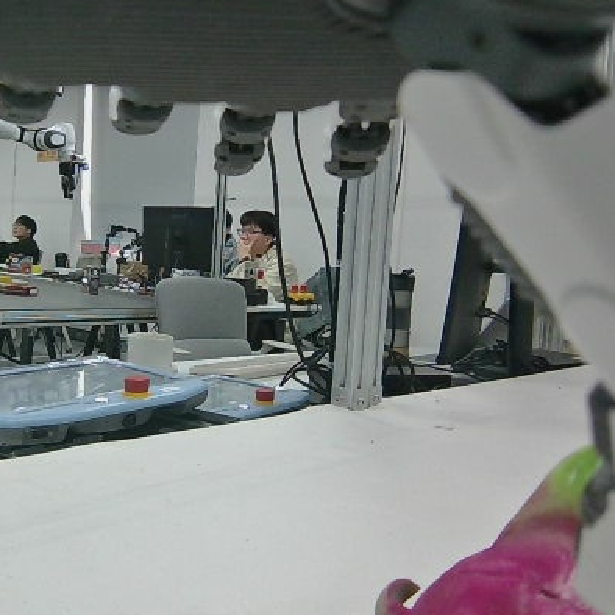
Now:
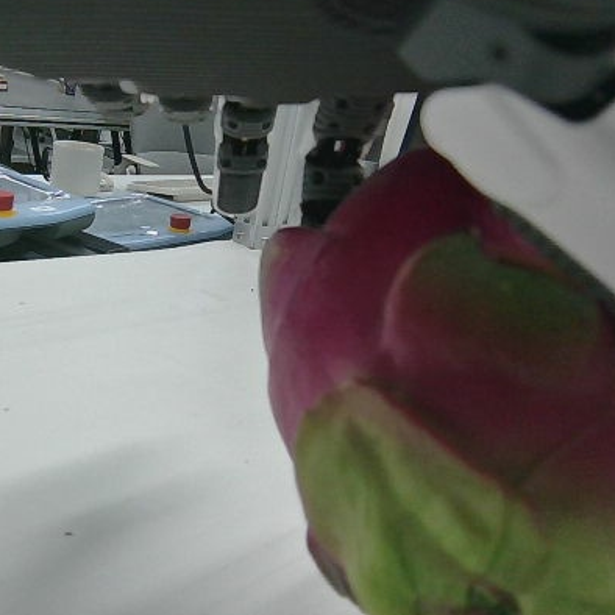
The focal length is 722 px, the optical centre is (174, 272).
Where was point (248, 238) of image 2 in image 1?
[347, 400]
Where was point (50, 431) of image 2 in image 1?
[288, 553]
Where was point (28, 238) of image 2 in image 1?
[156, 416]
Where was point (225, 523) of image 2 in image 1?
hidden
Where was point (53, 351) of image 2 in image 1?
[249, 498]
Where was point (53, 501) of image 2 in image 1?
[326, 599]
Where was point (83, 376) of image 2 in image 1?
[284, 514]
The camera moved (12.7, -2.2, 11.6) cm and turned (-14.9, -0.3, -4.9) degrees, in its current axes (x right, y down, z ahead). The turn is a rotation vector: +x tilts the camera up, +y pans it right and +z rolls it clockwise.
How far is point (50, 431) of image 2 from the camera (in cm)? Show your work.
In image 1: (288, 553)
Lens distortion: small
With the camera's turn undone = (288, 553) rotated by (14.9, 0.3, 4.9) degrees = (269, 361)
Parallax in x = 269 - 50 = 219 px
Pixels from centre = 269 - 174 = 95 px
Depth = (focal length × move right - pixels from centre × move ahead) / parallax = (722 × 12.7 - 95 × 11.6) / 219 = (9169.4 - 1102) / 219 = 8067.4 / 219 = 36.8 cm
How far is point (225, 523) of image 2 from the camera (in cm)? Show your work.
In image 1: hidden, so can't triangulate
Depth by eye ≈ 31.9 cm
